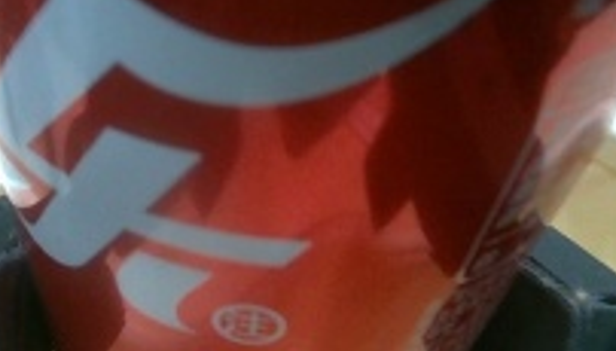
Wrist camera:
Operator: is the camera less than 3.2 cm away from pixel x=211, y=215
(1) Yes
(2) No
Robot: (2) No
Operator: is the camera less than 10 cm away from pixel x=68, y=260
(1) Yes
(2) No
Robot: (1) Yes
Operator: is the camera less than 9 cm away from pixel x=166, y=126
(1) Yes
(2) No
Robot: (1) Yes
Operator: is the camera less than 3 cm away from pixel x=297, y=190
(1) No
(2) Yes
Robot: (1) No
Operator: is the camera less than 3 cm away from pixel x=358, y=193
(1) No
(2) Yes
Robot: (1) No
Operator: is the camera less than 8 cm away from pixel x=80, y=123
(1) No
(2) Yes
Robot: (2) Yes
